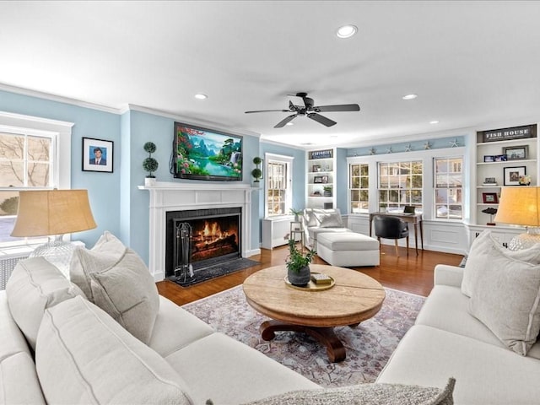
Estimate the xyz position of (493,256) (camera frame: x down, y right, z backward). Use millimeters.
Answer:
(326, 1359, -1682)

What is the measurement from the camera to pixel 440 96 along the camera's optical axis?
334 cm

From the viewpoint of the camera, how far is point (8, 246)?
3.10 meters

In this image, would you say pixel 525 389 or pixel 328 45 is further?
pixel 328 45

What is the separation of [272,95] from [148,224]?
7.88ft

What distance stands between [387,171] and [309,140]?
1959 millimetres

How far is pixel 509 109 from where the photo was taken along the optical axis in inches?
154

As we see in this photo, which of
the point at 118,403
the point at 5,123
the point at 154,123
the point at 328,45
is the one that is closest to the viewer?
the point at 118,403

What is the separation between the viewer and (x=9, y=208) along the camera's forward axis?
10.1 ft

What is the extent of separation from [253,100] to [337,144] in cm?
368

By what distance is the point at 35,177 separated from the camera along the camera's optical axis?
326 centimetres

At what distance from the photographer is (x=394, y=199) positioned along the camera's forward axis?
6.26 meters

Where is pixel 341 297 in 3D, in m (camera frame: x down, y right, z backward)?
(0.74, 0.56, -2.16)

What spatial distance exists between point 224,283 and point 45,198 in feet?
7.92

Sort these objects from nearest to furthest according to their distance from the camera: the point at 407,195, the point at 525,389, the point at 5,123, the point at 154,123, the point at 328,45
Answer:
the point at 525,389 → the point at 328,45 → the point at 5,123 → the point at 154,123 → the point at 407,195

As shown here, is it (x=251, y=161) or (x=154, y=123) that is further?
(x=251, y=161)

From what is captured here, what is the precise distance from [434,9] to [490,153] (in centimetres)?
441

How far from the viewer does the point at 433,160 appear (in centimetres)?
567

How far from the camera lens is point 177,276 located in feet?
13.4

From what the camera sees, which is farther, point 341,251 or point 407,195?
point 407,195

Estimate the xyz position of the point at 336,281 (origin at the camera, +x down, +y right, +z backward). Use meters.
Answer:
(0.72, 0.60, -2.50)

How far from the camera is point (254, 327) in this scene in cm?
252

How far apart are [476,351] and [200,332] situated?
4.64ft
